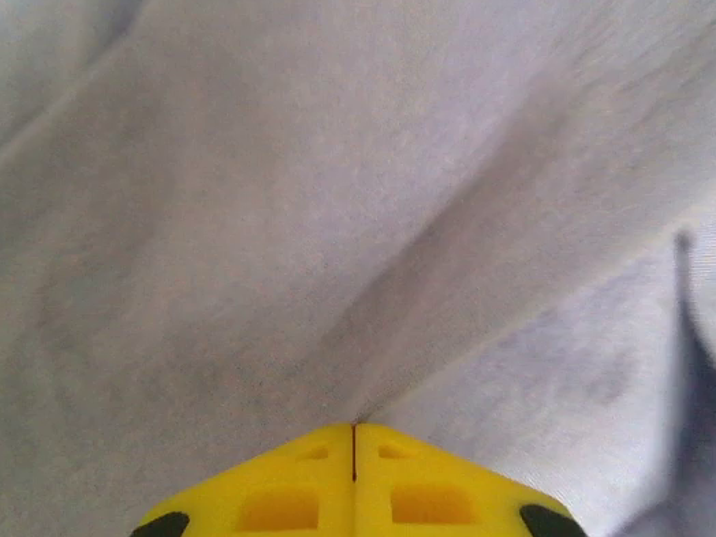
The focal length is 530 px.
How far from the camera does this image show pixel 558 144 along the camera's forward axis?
0.431 feet

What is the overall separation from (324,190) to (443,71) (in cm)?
4.3

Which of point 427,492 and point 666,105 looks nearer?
point 427,492

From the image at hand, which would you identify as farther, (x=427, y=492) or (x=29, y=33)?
(x=29, y=33)

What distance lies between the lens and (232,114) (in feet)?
0.465

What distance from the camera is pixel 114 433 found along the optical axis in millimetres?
133

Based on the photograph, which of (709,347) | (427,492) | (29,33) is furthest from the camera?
(29,33)

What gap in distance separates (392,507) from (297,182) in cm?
9.0

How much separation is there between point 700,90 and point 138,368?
0.153m

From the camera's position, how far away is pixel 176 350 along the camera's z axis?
0.439 ft

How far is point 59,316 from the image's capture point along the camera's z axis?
132 mm

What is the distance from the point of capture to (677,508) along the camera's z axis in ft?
0.410

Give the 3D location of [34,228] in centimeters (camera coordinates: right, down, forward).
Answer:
(-8.5, -1.0, 13.7)

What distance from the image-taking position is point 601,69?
13.0 cm

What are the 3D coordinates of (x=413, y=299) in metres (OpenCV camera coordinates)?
(0.014, 0.008, 0.135)

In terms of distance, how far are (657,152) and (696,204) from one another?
1.5cm

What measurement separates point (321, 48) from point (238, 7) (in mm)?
27

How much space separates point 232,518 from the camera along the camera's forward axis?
0.215 feet

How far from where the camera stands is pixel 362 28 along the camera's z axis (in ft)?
0.451

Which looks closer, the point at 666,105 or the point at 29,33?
the point at 666,105

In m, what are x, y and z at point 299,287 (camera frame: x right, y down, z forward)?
(-0.015, 0.005, 0.138)

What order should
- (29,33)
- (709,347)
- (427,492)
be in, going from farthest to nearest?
(29,33), (709,347), (427,492)
